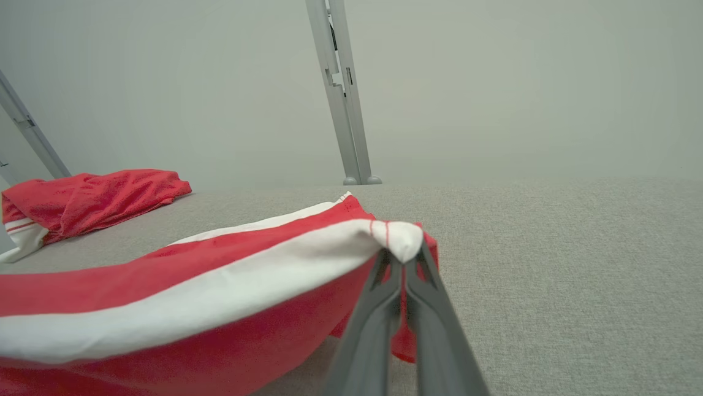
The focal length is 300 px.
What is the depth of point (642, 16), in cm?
53.1
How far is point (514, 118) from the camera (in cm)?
66.6
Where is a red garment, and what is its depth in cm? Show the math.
Position in the image: (91, 196)
Opposite edges: (93, 174), (100, 228)
Apparent size = √((100 − 93)² + (228 − 174)²) = 54 px
Actual size ≈ 8.7 cm
Depth = focal length × actual size ÷ apparent size = 300 × 8.7 ÷ 54 = 48.3 cm
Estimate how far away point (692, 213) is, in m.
0.330
